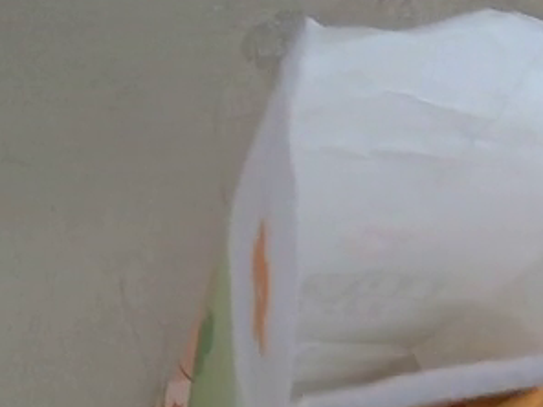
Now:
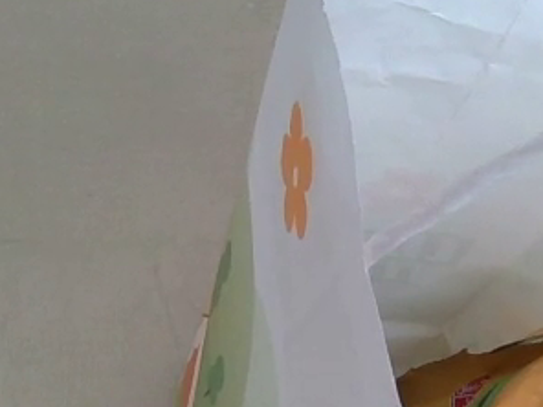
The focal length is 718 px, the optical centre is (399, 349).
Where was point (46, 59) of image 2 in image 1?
[6, 68]
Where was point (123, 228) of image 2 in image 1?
[88, 244]
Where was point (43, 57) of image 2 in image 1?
[2, 66]
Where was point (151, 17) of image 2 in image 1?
[114, 21]
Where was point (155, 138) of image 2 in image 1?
[119, 149]
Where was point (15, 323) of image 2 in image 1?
out of view
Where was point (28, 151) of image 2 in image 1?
out of view
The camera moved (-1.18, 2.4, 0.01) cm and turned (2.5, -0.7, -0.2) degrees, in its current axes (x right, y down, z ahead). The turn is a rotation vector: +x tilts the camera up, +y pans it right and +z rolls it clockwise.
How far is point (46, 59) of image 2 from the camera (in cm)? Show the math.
Same point in image 1: (6, 68)
Lens distortion: too large to triangulate
Estimated depth ≈ 38.7 cm
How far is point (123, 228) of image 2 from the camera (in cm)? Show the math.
Same point in image 1: (88, 244)
Lens distortion: small
Corrected for the turn = (88, 244) rotated by (-2.5, 0.7, 0.2) degrees = (100, 275)
Parallax in y = 275 - 228 = 47 px
Pixels from centre = 275 - 349 = -74 px
Depth = (focal length * move down - pixels from centre * move ahead) / parallax = (718 * 2.4 - (-74) * 0.01) / 47 = (1723.2 - (-0.74)) / 47 = 1723.94 / 47 = 36.7 cm
